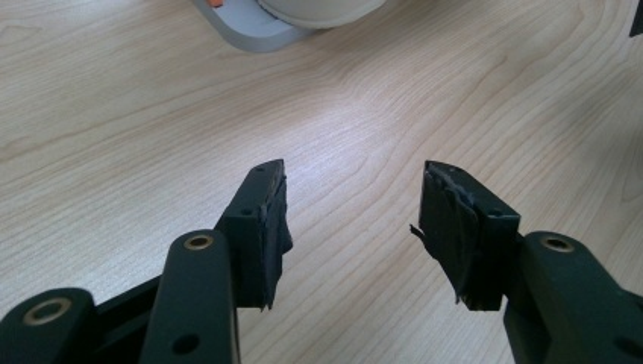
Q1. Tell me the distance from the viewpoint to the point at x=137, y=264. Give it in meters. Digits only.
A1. 0.137

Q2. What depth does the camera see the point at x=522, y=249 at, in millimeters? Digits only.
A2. 70

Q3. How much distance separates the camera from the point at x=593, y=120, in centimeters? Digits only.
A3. 24.9

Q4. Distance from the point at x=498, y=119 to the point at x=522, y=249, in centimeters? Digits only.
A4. 18.1

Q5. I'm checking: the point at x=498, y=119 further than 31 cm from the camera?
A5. Nope.

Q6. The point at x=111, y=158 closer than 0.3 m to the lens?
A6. Yep.

